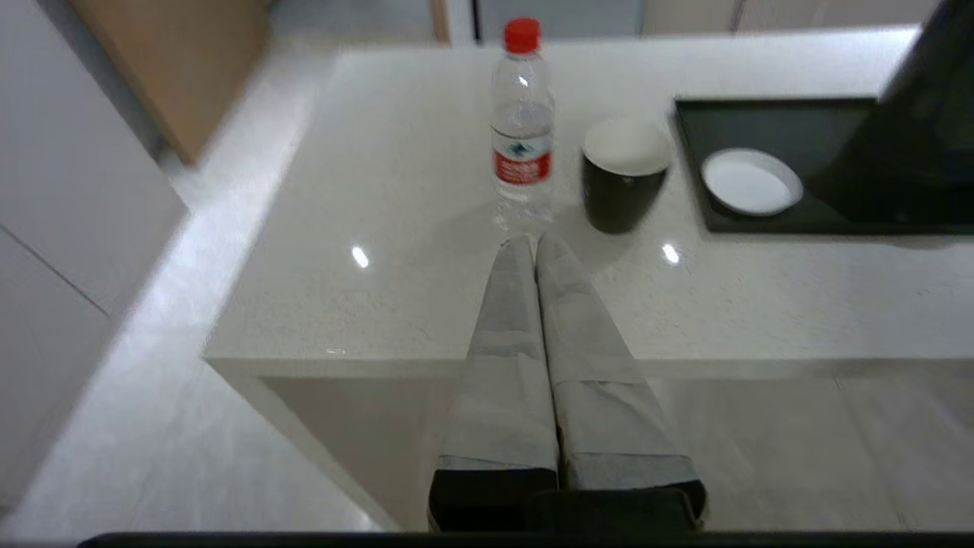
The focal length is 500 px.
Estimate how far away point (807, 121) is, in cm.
64.2
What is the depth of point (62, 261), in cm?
129.6
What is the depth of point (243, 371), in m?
0.493
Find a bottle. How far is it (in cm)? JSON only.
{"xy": [522, 116], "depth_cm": 46.1}
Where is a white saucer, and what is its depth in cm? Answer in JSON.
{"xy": [749, 180], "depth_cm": 57.5}
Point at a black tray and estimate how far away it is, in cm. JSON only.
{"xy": [796, 128], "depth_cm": 63.5}
